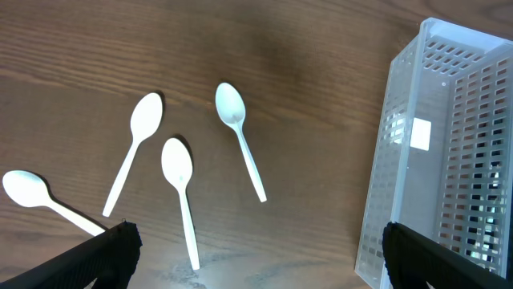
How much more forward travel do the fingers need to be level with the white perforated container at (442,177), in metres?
0.246
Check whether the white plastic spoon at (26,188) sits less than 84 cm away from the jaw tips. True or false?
True.
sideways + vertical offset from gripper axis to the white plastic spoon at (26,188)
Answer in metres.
left by 0.292; down by 0.118
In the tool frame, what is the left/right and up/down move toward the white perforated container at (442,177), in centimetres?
right by 26.8; down by 13.5
